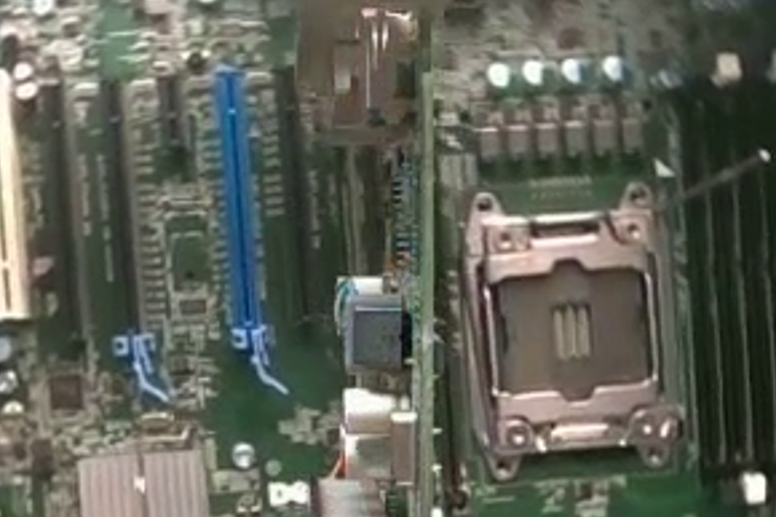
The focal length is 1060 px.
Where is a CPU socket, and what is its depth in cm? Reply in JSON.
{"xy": [568, 293], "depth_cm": 37.9}
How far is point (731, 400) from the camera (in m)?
0.38
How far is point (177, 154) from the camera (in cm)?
37.6
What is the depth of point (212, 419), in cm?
37.8
